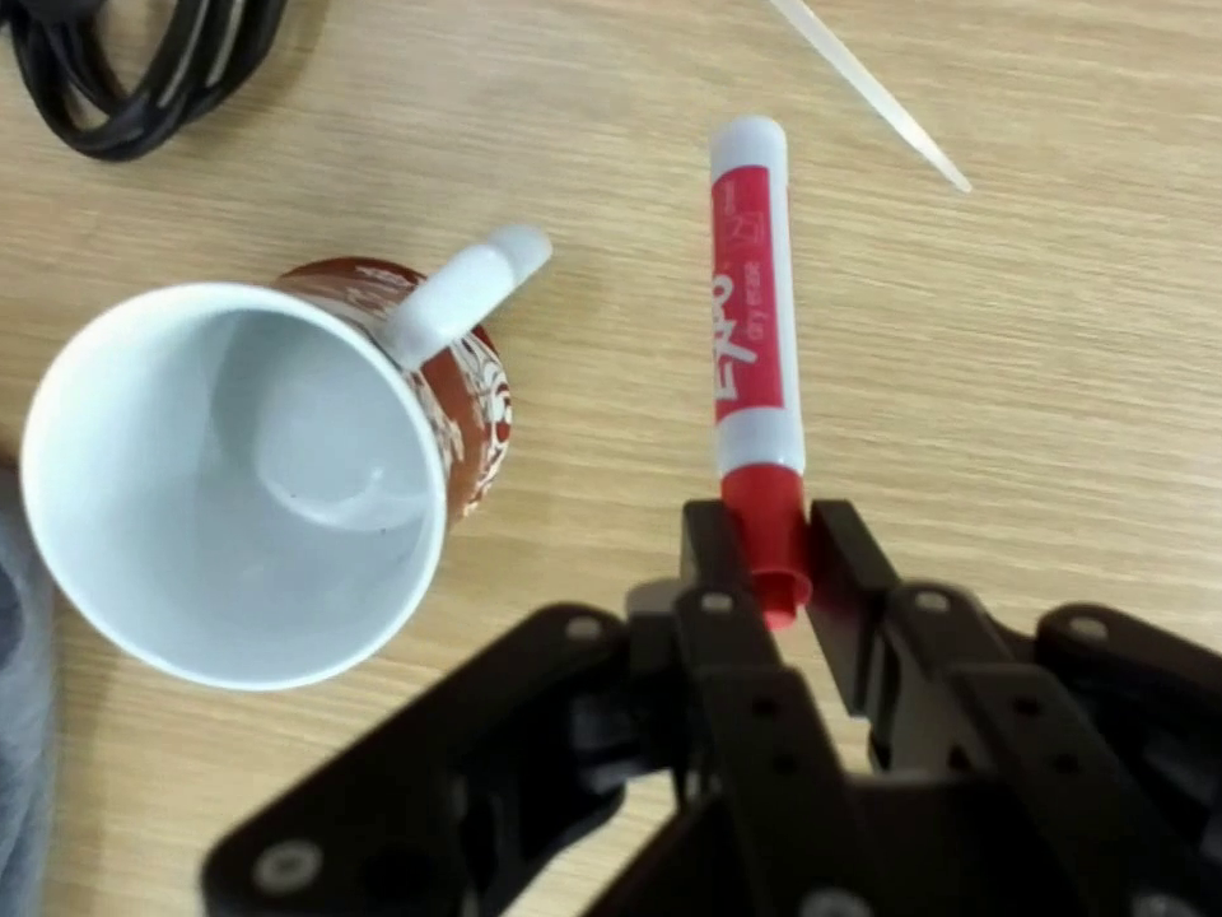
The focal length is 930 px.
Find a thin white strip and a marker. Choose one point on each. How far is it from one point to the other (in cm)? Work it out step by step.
Thin white strip: at (873, 92), depth: about 25.0 cm
Marker: at (755, 306), depth: about 17.9 cm
Gap in the image plane: about 8.2 cm
Depth gap = 25.0 - 17.9 = 7.1 cm
Straight-line distance = sqrt(gap in the image plane^2 + depth gap^2) = sqrt(8.2^2 + 7.1^2) = 10.8 cm
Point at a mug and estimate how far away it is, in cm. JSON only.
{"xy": [259, 484], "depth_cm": 28.7}
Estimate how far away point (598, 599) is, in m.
0.298
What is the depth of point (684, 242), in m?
0.265
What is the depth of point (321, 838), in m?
0.085
